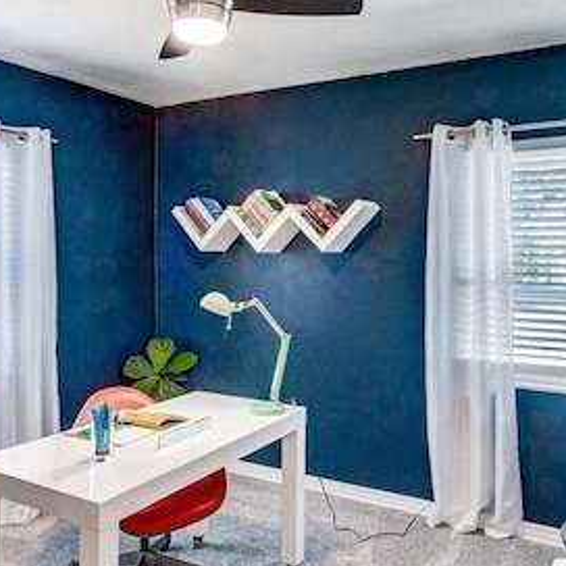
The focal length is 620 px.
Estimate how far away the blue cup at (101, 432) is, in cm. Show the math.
Opposite edges: (101, 403), (101, 461)
Actual span: about 20.3 cm
Span in the image = 461 - 403 = 58 px
Distance from the camera = focal length * actual span / span in the image = 620 * 20.3 / 58 = 217.0 cm
